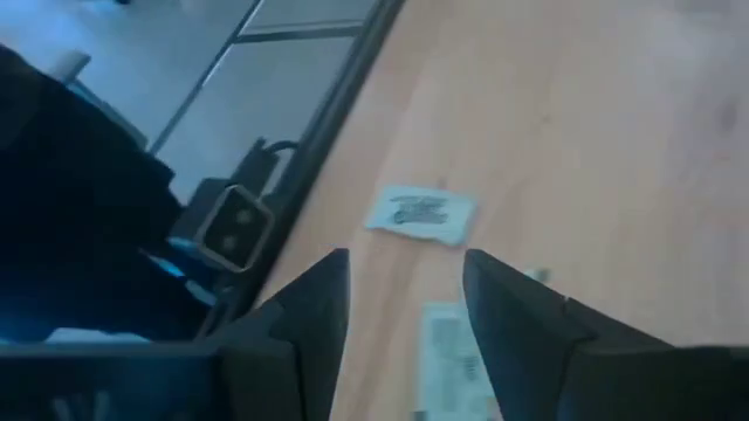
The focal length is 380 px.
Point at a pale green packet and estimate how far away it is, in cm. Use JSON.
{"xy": [427, 214], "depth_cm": 22.9}
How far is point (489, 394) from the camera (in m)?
0.170
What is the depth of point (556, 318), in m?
0.066
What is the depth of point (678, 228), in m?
0.180
